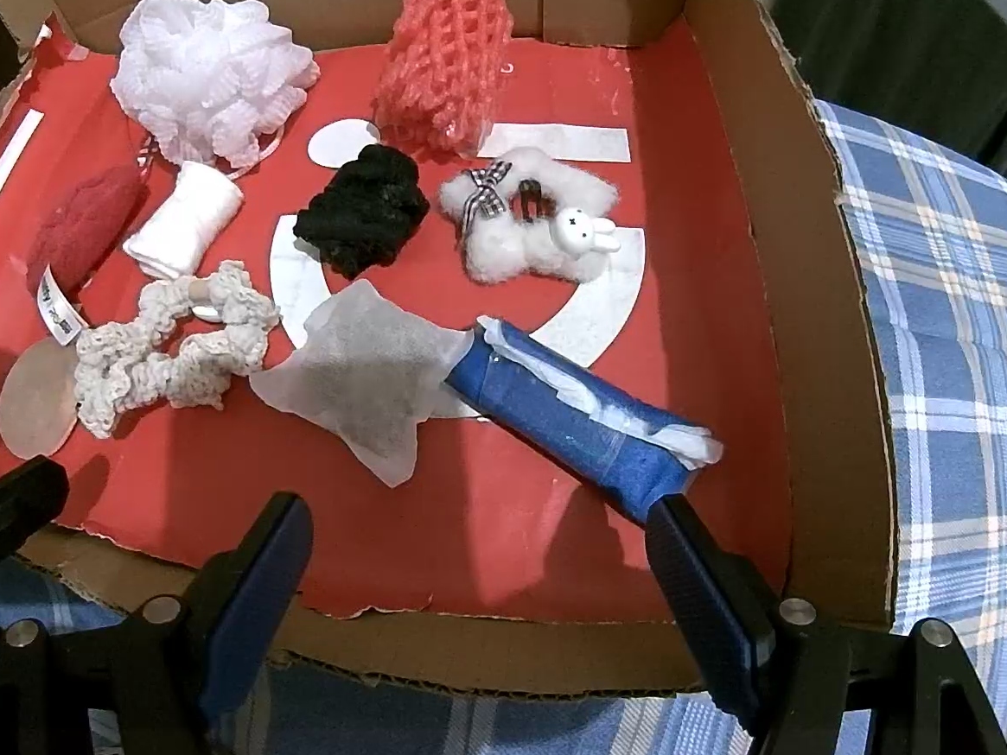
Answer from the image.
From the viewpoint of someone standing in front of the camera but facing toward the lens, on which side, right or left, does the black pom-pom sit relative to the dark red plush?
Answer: left
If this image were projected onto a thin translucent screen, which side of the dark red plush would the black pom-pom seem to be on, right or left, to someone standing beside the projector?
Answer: right
